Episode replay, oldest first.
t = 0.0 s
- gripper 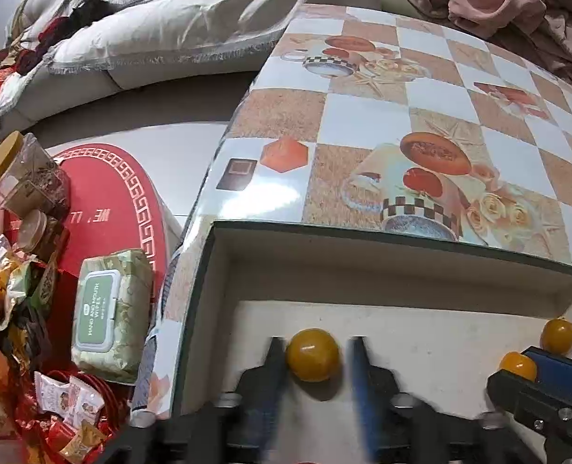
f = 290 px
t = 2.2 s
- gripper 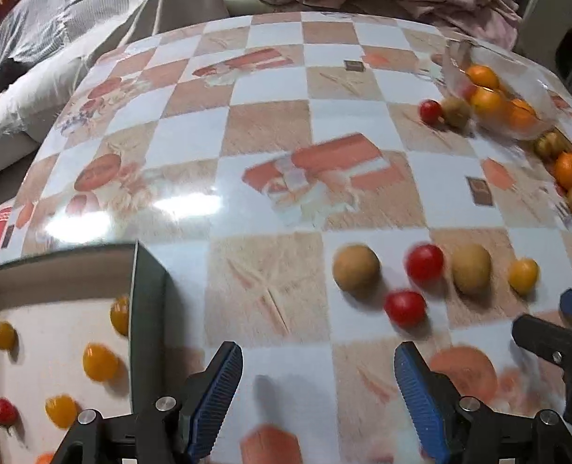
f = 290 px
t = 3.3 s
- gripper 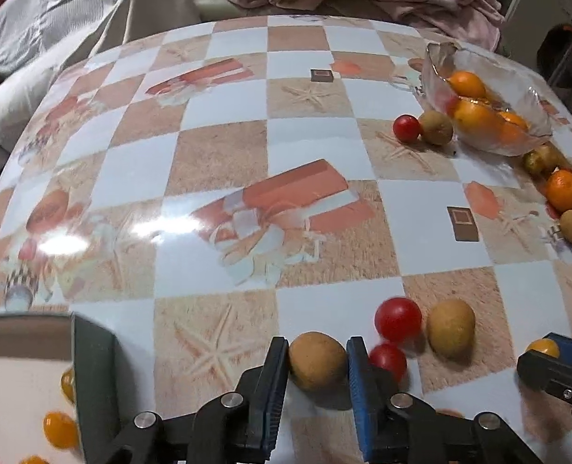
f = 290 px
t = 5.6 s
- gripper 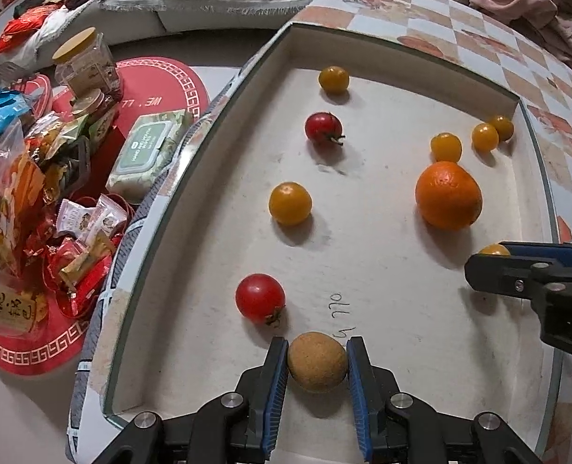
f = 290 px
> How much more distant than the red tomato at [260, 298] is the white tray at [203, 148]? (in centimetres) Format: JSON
{"estimate_cm": 2.3}
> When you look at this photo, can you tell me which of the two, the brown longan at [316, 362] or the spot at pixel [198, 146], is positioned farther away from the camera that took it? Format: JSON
{"estimate": "spot at pixel [198, 146]"}
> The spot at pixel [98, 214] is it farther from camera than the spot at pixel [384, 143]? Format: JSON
{"estimate": true}
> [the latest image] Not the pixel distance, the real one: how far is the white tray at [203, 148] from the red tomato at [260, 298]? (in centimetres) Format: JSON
{"estimate_cm": 8.1}
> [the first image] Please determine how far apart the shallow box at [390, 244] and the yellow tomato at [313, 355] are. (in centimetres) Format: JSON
{"estimate_cm": 5.5}
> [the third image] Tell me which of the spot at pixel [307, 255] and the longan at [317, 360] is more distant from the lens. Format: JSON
{"estimate": "spot at pixel [307, 255]"}
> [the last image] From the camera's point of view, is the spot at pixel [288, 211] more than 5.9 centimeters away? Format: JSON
{"estimate": true}
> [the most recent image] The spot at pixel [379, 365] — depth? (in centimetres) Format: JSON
{"estimate_cm": 12.0}
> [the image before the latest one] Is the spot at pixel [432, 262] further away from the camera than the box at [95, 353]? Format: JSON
{"estimate": true}
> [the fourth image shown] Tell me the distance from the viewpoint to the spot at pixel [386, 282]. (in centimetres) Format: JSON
{"estimate_cm": 13.7}
